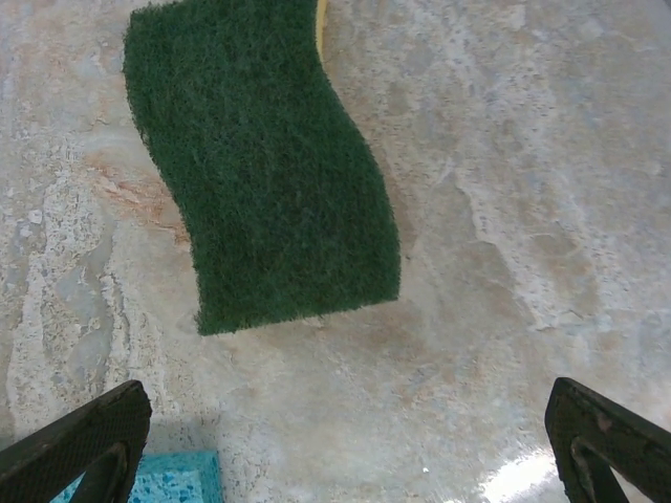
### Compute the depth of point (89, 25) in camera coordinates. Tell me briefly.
I'd say 16.0 cm.

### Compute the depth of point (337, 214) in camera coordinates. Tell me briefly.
I'd say 12.4 cm.

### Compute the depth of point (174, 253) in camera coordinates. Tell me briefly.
I'd say 15.6 cm.

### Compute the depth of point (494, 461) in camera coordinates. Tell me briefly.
I'd say 14.1 cm.

